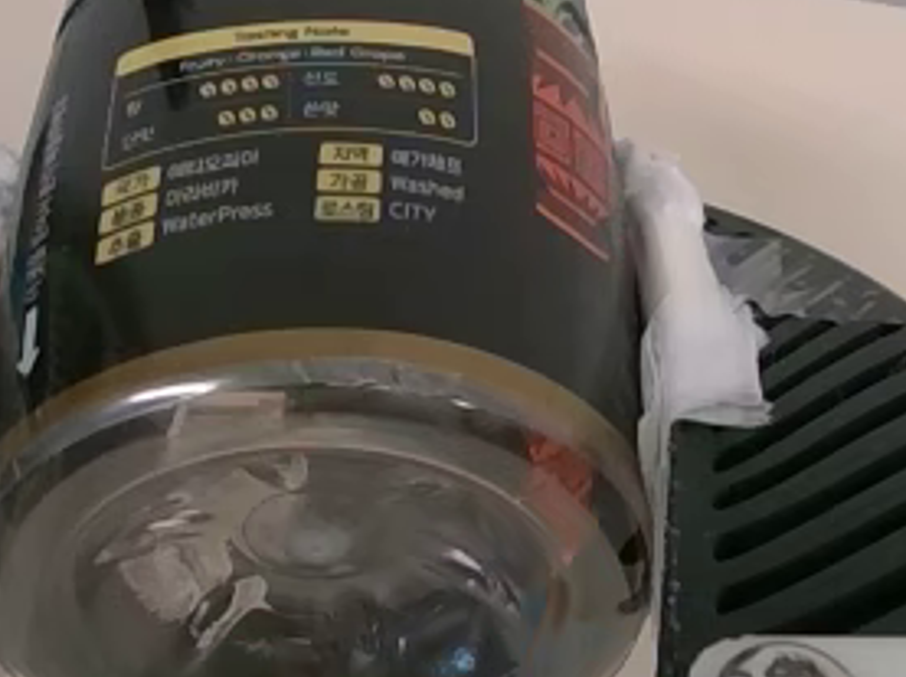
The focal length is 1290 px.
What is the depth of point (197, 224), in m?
0.097
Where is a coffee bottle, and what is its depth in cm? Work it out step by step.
Location: (318, 109)
Endpoints: (4, 263), (639, 263)
Size in pixels = 639 - 4 = 635 px
True size ≈ 5.3 cm
Distance from the camera = focal length * true size / size in pixels = 1290 * 5.3 / 635 = 10.8 cm
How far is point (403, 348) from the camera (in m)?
0.090
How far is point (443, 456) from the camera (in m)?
0.092
